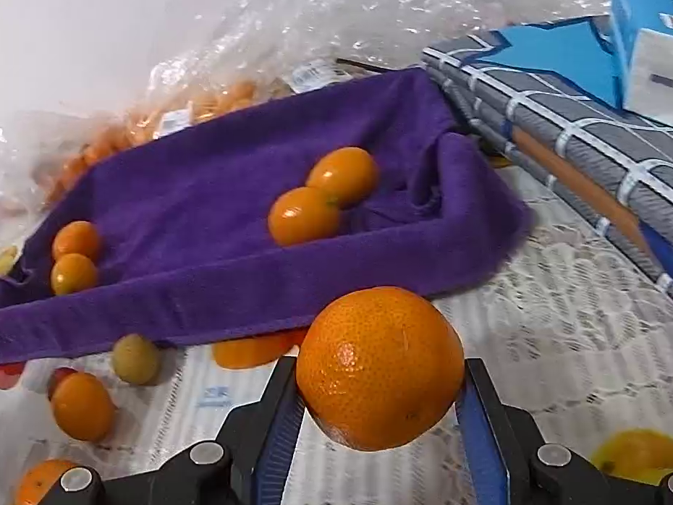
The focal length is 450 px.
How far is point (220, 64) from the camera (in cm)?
42.8
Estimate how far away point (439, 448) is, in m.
0.140
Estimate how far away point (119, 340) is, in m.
0.204
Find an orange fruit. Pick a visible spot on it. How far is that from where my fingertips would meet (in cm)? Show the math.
Where the fingertips would meet: pixel (383, 379), depth ≈ 12.9 cm
Orange fruit: pixel (381, 359), depth ≈ 9.6 cm
Ahead = object depth - fingertip depth = 9.6 - 12.9 = -3.3 cm
Right of the fingertips ≈ -0.1 cm
Down from the fingertips ≈ -1.4 cm
Straight-line distance = √(ahead² + right² + down²) = √((-3.3)² + (-0.1)² + (-1.4)²) = 3.6 cm
